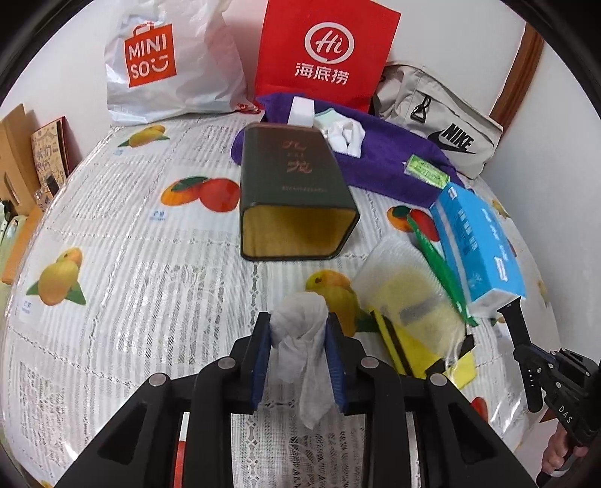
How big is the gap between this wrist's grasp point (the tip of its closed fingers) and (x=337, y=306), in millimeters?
53

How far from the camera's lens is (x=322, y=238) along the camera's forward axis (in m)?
0.169

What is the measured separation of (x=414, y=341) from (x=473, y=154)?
1.641 ft

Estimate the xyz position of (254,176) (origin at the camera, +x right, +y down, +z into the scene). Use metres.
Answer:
(-0.028, -0.056, 0.145)

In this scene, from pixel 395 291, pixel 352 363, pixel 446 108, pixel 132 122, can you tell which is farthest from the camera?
pixel 446 108

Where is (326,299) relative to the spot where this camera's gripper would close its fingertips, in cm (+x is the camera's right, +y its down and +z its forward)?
(2.3, -0.5, 4.5)

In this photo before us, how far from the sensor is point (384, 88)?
1.139 feet

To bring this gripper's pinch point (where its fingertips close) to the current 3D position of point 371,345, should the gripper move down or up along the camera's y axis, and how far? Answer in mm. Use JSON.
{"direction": "down", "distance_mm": 29}

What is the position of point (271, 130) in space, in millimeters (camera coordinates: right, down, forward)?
(-23, -117, 184)

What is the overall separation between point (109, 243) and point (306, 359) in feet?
0.637

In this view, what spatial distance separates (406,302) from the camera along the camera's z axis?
0.155 m

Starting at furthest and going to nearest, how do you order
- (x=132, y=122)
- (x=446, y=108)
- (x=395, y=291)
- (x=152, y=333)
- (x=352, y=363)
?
(x=446, y=108)
(x=132, y=122)
(x=395, y=291)
(x=152, y=333)
(x=352, y=363)

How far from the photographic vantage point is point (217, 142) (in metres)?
0.267

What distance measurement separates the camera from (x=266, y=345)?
0.321 ft

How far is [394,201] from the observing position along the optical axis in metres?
0.269

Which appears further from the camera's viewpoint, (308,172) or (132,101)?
(132,101)

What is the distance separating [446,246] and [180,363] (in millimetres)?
289

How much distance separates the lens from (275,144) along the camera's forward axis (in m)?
0.171

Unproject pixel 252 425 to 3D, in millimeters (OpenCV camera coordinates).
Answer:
(-27, 101, 114)

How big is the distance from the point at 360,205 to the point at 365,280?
0.118 m

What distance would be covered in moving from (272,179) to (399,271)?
0.379 ft

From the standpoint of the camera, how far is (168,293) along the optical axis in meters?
0.150

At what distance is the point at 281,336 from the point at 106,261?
0.165 m

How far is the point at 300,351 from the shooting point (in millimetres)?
108

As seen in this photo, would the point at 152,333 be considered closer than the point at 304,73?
Yes

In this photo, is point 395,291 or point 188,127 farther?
point 188,127

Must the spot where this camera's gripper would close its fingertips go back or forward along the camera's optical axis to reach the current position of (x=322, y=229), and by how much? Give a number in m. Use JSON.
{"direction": "forward", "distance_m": 0.029}
